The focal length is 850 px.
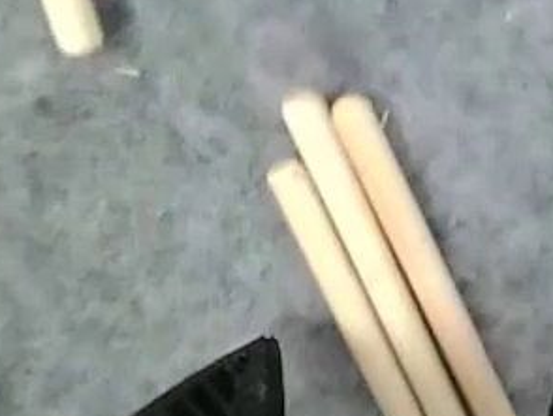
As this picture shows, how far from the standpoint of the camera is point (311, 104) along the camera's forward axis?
119 mm

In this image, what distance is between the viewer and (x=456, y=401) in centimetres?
13.6

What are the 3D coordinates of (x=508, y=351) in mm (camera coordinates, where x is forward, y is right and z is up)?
(135, 38, -23)

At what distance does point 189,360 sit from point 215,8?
0.058 meters

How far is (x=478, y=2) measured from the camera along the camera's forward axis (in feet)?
0.377

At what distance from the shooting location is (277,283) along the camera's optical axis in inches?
5.26

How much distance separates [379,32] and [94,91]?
42 millimetres

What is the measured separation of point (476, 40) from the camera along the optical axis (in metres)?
0.117

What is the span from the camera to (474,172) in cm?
12.4

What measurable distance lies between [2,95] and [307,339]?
59 millimetres

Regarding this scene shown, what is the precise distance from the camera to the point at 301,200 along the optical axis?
4.93 inches

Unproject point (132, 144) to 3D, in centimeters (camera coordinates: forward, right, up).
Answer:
(12.9, -2.1, 0.9)

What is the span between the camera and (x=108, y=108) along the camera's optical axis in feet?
0.416

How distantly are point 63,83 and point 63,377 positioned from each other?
5.1cm

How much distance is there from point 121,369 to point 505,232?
6.7 cm

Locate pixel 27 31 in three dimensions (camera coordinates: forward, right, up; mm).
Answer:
(124, -35, 25)

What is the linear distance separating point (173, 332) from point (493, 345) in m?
0.052

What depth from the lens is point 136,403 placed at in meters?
0.146
